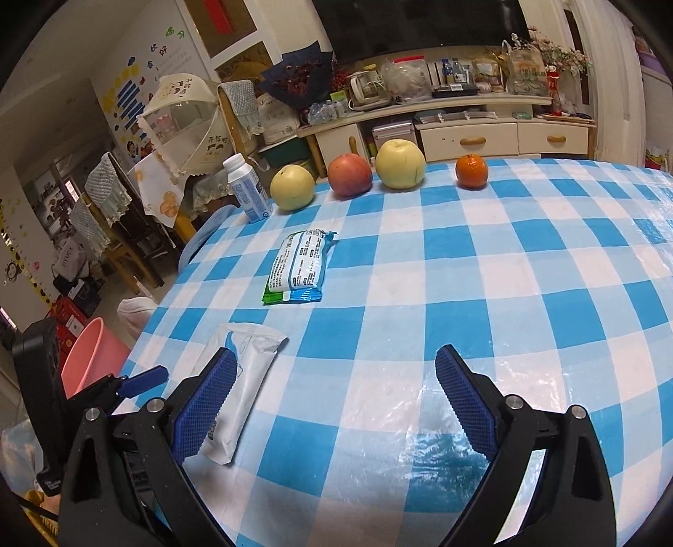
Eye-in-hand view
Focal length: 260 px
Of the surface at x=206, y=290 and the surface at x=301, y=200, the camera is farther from the surface at x=301, y=200.
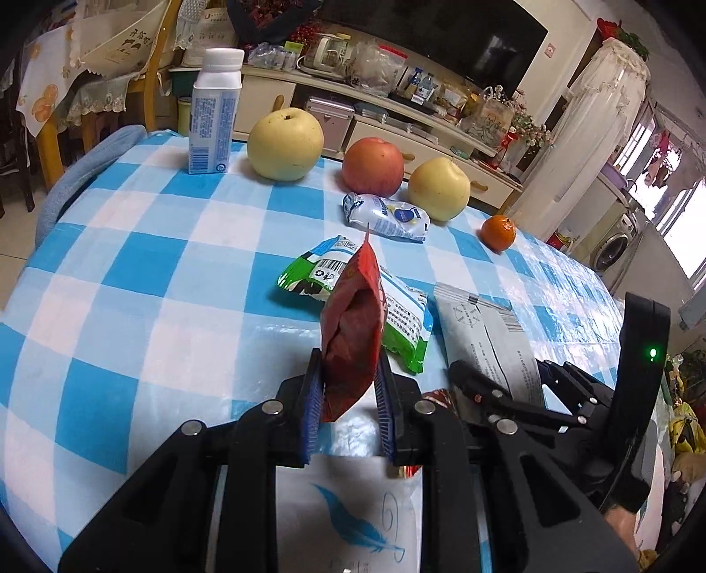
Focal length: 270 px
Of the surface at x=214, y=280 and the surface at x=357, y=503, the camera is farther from the surface at x=214, y=280.
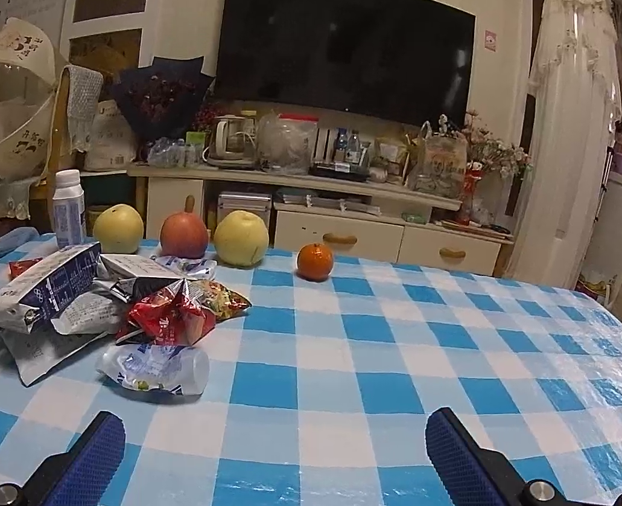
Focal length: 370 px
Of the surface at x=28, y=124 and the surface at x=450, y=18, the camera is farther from the surface at x=450, y=18.
